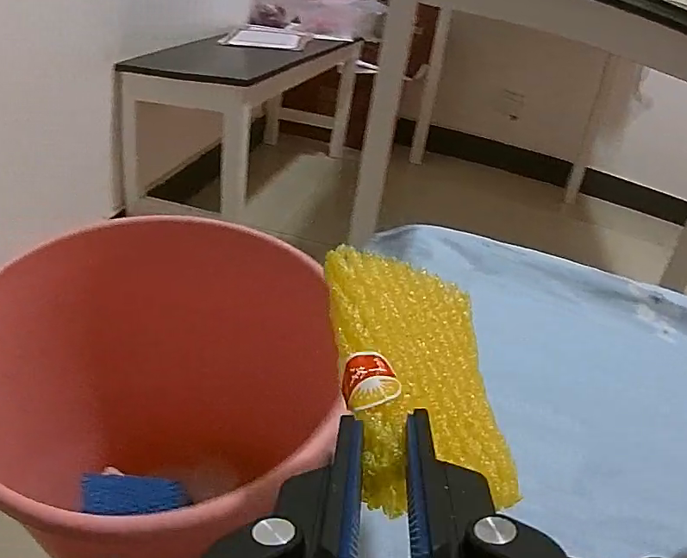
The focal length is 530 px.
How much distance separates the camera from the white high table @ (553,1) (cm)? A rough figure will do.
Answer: 67 cm.
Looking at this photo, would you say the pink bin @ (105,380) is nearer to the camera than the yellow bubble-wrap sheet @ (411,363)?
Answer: No.
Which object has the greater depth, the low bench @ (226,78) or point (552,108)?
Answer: Point (552,108).
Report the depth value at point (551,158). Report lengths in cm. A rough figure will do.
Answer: 189 cm.
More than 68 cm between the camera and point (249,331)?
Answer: No.
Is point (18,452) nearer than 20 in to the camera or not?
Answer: Yes.
